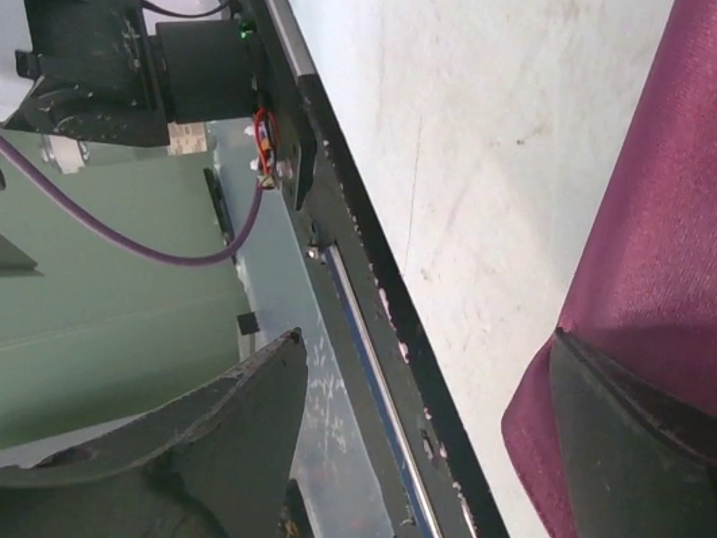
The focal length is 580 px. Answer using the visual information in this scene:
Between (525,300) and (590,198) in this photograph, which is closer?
(590,198)

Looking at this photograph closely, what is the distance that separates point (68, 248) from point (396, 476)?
54.39 inches

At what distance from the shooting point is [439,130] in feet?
0.632

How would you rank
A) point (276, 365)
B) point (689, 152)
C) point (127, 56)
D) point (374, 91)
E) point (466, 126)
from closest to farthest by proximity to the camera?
1. point (689, 152)
2. point (276, 365)
3. point (466, 126)
4. point (374, 91)
5. point (127, 56)

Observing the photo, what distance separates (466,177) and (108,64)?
0.246 m

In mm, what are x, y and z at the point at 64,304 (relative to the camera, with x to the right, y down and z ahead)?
(-743, 92, 1587)

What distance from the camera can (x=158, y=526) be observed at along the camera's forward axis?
71mm

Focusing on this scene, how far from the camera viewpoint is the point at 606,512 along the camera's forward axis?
0.316 feet

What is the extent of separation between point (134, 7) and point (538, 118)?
12.53 inches

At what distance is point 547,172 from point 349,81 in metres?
0.152

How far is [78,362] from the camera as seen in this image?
170.6 cm

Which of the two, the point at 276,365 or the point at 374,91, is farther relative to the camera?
the point at 374,91

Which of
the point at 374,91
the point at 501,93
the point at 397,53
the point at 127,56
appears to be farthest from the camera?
the point at 127,56

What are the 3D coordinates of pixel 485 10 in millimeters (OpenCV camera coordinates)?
(34, -69, 153)

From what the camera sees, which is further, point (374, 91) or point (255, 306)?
point (255, 306)

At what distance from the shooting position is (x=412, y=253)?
238 millimetres

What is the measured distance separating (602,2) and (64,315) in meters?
1.702

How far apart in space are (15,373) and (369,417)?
161.5 centimetres

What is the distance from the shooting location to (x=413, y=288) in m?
0.244

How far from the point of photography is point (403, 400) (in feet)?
0.938

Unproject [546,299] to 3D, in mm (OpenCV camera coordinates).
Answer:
(51, 8, 152)

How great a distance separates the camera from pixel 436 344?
0.762 ft

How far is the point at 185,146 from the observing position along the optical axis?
805mm
